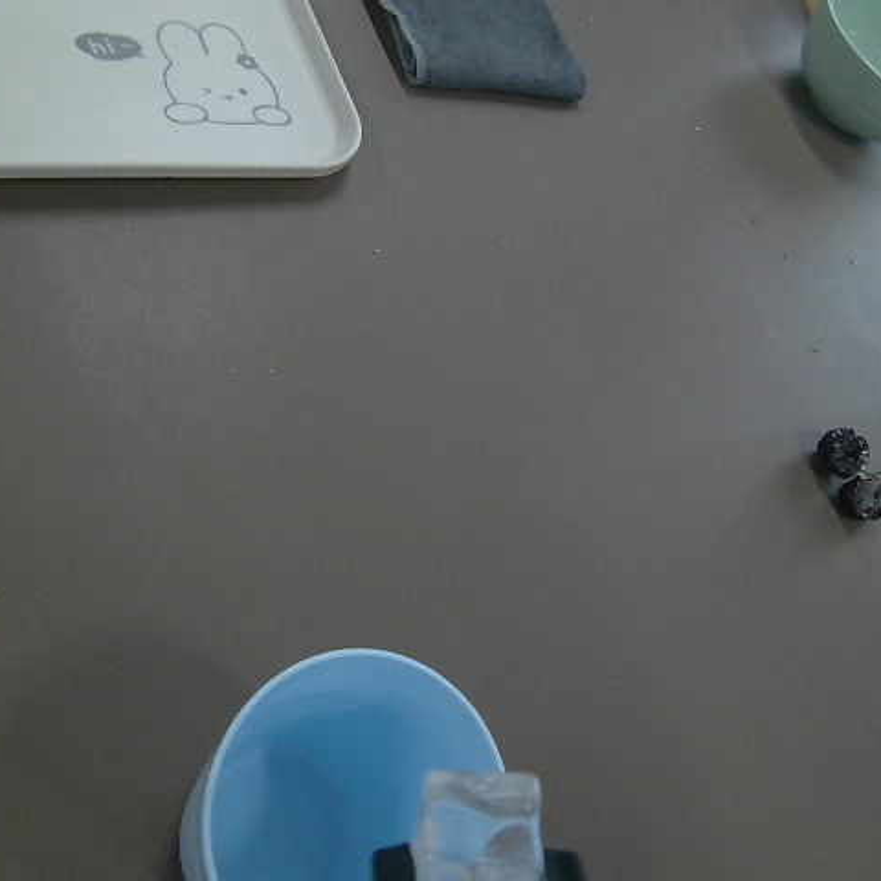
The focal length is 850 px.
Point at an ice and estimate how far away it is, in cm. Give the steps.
Position in the image: (479, 817)
Edge pixels: (419, 825), (538, 825)
Apparent size = 538 - 419 = 119 px
Physical size: about 2.2 cm
Depth = focal length * physical size / apparent size = 850 * 2.2 / 119 = 15.7 cm
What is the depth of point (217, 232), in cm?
35.8
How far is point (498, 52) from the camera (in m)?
0.482
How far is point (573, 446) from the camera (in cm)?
38.9
